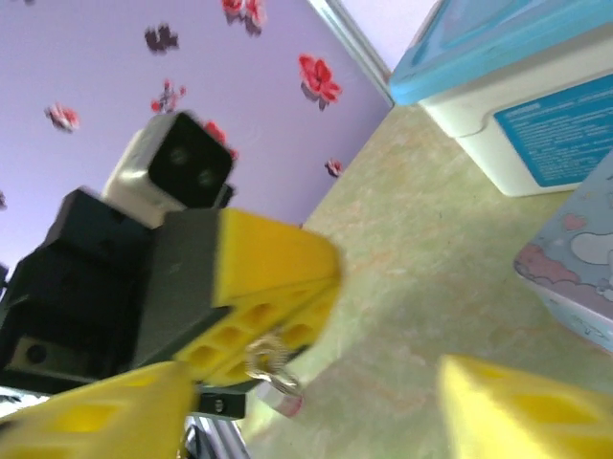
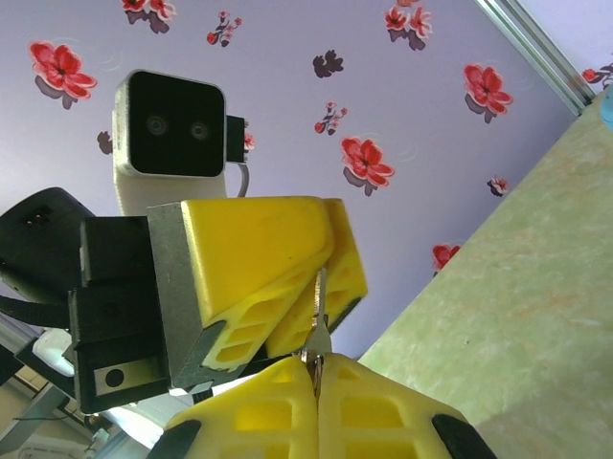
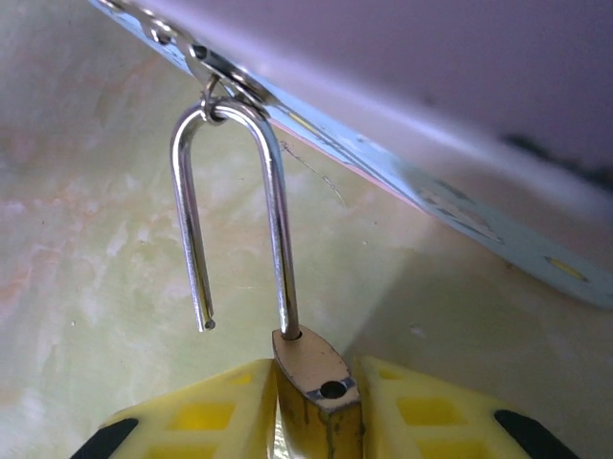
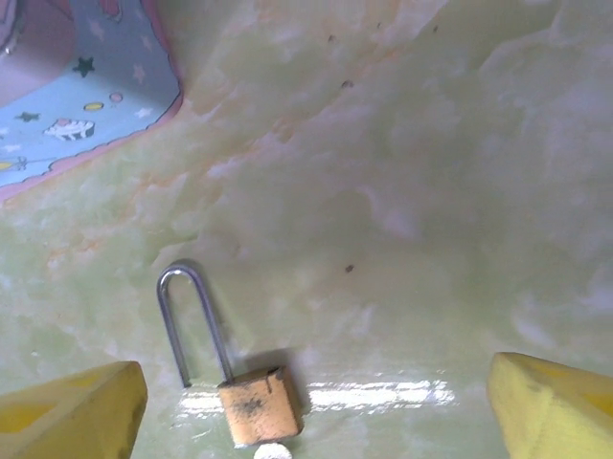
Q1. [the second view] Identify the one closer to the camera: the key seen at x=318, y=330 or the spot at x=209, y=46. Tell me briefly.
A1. The key seen at x=318, y=330, I think.

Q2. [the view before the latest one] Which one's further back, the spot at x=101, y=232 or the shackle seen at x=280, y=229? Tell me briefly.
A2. Farther: the spot at x=101, y=232

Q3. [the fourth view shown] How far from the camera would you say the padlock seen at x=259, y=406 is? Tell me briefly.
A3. Maybe 14.6 centimetres.

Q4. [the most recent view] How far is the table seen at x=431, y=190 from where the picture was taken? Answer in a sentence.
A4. That's 14.0 centimetres.

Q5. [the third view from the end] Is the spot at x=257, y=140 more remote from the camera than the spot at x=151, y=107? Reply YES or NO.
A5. YES.

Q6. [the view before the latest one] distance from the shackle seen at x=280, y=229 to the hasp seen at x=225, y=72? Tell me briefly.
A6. Straight line: 3.3 centimetres.

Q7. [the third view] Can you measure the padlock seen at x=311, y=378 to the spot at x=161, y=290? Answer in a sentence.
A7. The distance is about 7.6 centimetres.

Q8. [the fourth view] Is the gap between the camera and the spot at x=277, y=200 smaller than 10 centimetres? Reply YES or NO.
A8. NO.

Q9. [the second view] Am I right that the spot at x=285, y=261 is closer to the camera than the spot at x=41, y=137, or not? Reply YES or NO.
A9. YES.

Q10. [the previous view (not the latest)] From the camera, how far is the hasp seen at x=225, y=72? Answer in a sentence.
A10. It's 6.8 centimetres away.

